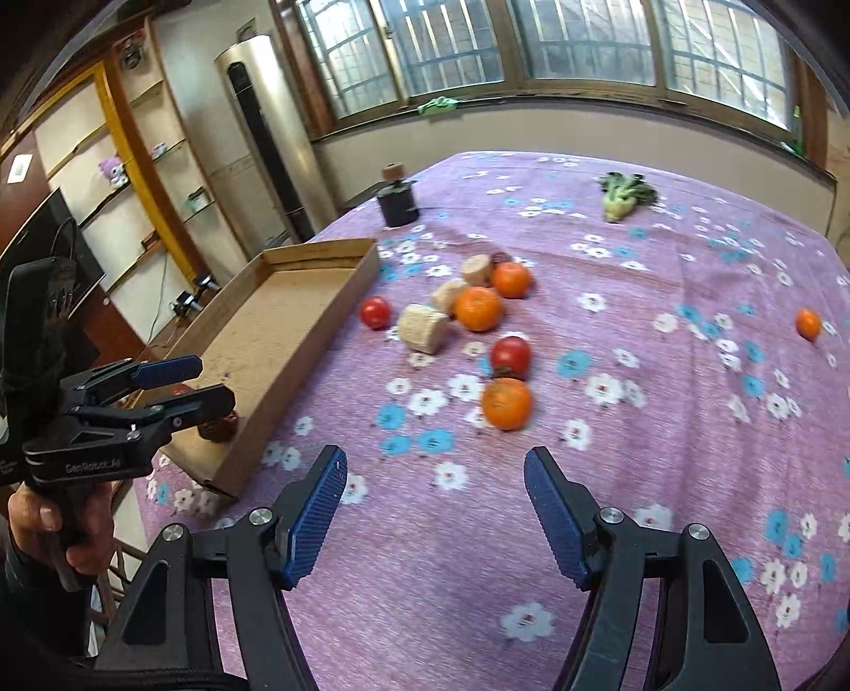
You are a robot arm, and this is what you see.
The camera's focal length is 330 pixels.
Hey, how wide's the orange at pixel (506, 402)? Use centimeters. Best guess: 3.1 centimeters.
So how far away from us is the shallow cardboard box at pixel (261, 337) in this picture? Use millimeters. I'd estimate 329 millimeters.
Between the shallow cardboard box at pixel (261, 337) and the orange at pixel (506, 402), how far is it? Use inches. Estimated: 11.0 inches.
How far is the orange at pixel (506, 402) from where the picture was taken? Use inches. Close to 7.3 inches.
